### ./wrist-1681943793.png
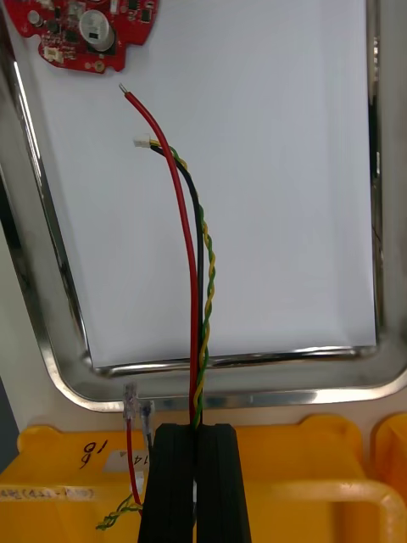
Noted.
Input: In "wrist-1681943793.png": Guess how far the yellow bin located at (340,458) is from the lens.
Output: approx. 21.7 cm
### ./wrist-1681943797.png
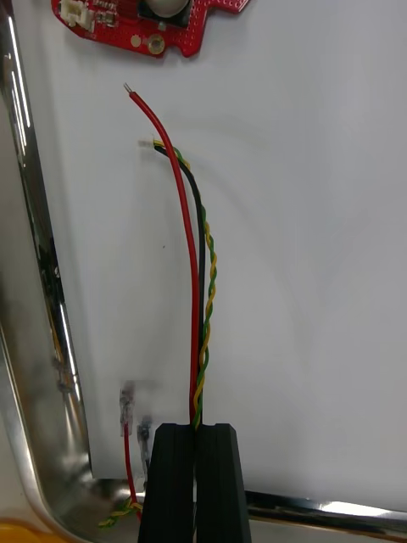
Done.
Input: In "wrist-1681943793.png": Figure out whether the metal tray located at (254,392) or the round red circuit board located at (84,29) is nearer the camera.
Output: the round red circuit board
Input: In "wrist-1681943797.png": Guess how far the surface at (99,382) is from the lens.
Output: approx. 17.0 cm
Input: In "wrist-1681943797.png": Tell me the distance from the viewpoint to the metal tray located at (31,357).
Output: approx. 14.8 cm
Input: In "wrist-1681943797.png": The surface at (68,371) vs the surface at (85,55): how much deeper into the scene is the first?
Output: approx. 4.4 cm
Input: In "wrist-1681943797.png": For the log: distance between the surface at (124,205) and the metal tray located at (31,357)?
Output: approx. 7.9 cm
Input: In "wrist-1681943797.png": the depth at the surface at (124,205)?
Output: approx. 13.9 cm
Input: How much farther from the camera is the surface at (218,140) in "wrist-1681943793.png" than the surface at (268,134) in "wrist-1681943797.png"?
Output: 8.9 cm
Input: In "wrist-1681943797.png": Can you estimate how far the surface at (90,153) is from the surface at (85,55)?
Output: approx. 3.5 cm
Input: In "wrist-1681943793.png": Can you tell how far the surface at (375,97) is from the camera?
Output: approx. 19.2 cm
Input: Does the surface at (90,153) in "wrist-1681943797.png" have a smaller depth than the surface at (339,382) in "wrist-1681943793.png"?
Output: yes
